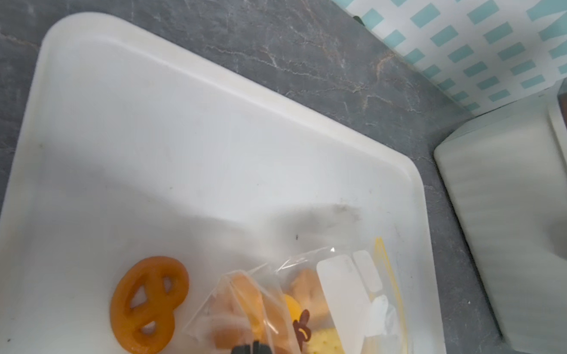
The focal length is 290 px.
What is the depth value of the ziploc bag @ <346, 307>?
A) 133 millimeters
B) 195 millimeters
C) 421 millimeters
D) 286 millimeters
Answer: B
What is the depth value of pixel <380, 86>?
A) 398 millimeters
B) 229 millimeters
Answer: A
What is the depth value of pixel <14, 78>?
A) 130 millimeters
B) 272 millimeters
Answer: A
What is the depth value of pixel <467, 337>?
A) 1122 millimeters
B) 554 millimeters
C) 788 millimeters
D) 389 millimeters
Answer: D
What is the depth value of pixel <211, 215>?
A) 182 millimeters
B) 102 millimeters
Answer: A
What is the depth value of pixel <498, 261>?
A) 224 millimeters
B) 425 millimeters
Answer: B
